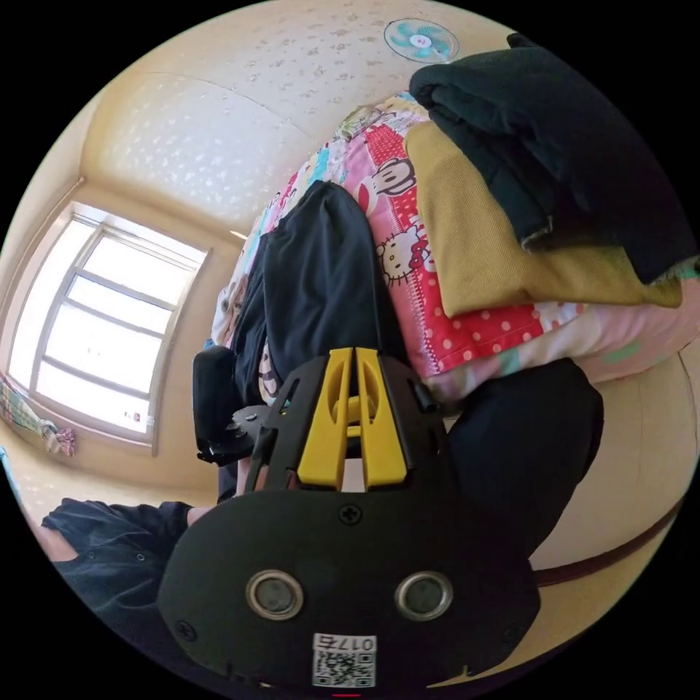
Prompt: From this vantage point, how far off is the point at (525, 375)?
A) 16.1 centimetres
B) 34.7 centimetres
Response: A)

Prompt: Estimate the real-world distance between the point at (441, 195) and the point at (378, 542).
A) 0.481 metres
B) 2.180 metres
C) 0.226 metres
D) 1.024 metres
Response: C)

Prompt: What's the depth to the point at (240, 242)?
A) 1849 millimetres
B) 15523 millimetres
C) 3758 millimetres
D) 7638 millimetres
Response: A)

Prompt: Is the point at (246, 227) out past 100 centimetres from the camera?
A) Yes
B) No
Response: A)

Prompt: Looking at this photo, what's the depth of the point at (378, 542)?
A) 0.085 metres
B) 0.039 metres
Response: B)

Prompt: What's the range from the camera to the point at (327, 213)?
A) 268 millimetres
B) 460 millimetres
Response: B)

